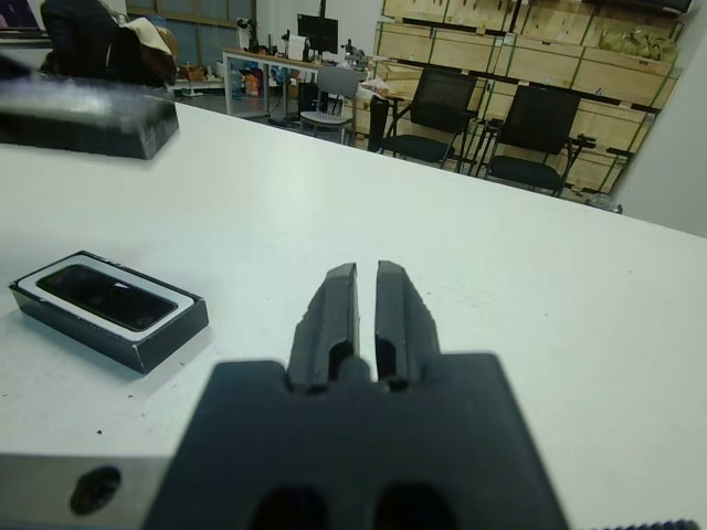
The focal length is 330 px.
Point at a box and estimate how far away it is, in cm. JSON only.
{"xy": [134, 317], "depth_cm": 18.0}
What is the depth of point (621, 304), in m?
0.310
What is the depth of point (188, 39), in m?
3.643
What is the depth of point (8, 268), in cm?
23.2
